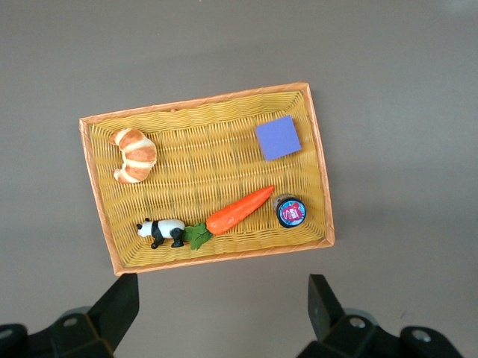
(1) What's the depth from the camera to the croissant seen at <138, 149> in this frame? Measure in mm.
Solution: 499mm
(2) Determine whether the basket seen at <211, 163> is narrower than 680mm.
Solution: Yes
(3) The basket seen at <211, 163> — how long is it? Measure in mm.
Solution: 396mm
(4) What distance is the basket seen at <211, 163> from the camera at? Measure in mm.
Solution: 549mm
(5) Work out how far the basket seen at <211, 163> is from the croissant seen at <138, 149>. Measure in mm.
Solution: 133mm
